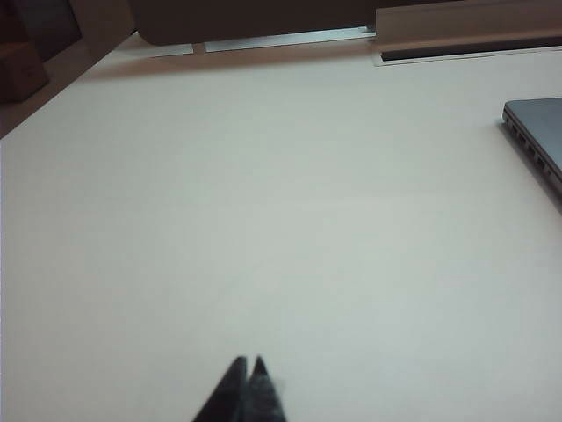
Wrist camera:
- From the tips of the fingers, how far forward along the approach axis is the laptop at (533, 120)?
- About 307 mm
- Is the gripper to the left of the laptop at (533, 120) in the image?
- Yes
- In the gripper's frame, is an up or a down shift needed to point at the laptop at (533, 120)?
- Down
